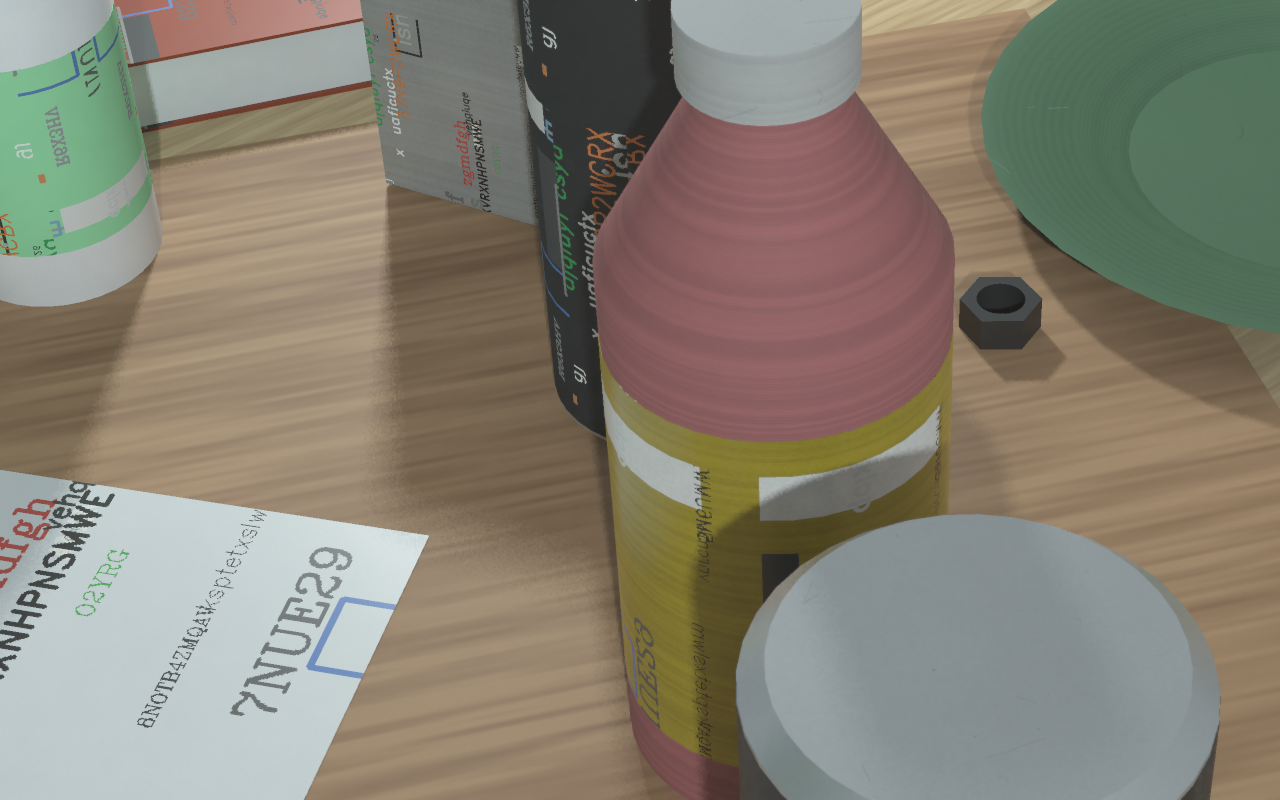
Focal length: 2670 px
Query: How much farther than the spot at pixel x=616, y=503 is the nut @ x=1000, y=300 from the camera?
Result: 5.2 inches
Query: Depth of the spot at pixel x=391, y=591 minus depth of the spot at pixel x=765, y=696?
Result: 7.6 inches
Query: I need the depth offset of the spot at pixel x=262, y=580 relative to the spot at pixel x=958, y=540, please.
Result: 7.0 inches
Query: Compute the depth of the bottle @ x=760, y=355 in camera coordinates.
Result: 16.8 inches
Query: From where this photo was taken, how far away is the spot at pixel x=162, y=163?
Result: 26.6 inches
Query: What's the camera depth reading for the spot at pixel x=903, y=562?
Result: 14.9 inches
